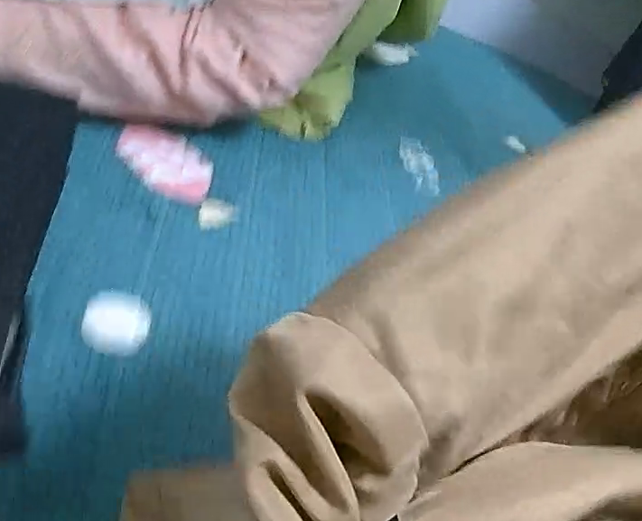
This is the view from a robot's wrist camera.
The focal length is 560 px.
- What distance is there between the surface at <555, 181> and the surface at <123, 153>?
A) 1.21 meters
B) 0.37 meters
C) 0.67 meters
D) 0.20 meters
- B)
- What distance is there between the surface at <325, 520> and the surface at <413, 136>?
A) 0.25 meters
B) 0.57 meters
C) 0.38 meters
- B)
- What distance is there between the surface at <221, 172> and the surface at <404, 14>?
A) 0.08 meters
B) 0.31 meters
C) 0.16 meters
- B)
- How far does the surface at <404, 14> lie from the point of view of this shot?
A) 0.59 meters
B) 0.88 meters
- A)
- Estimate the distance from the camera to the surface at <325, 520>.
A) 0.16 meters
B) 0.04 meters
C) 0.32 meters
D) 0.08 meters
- D)
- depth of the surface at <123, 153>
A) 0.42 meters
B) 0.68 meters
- A)
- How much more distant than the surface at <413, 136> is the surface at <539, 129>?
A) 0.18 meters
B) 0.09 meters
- A)
